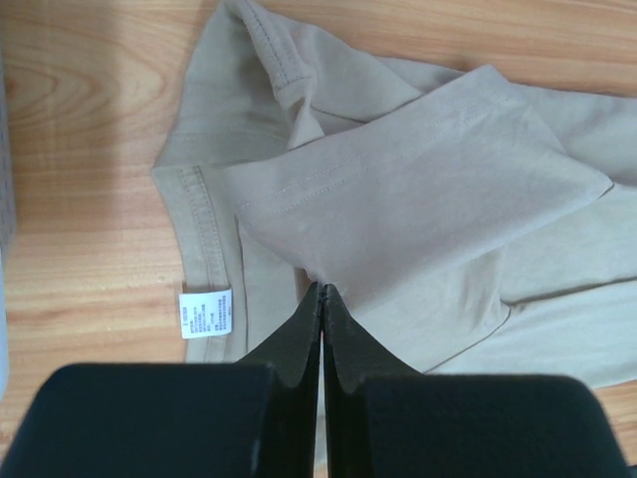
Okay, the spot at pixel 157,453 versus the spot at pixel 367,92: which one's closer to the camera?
the spot at pixel 157,453

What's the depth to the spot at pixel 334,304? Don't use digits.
twelve centimetres

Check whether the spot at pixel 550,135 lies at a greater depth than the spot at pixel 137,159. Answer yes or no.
yes

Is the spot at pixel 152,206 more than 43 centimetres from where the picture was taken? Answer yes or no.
no

